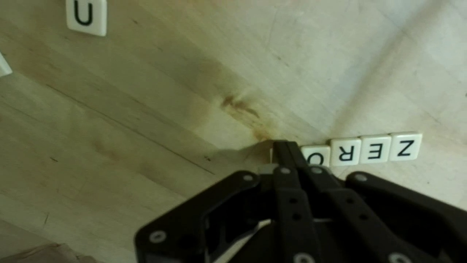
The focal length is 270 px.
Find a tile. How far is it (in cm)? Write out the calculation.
Pixel: (86, 11)
Opposite edges: (66, 18), (107, 18)
Size in the image = 107 - 66 = 41 px
True size ≈ 2.0 cm
Distance = focal length × true size / size in the image = 270 × 2.0 / 41 = 13.2 cm
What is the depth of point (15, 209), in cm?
19.5
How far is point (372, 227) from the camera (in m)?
0.082
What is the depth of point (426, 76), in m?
0.155
